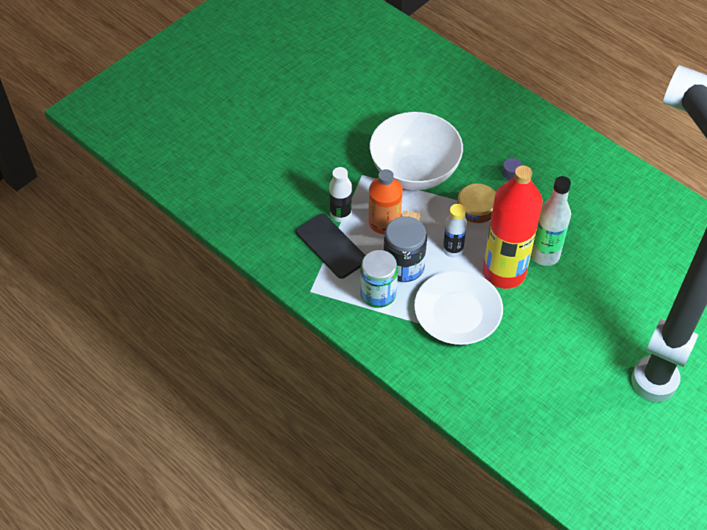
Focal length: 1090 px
Operator: Quick one: depth of the plate at column 459, row 307?
Robot: Around 2.14 m.
Operator: Can you tell how far the bowl at column 417, row 149 is from the camera?
Robot: Around 2.37 m.
Operator: What is the true 3D distance from the bottle at column 455, row 231 to the jar at column 406, row 246?
Robot: Around 0.12 m.
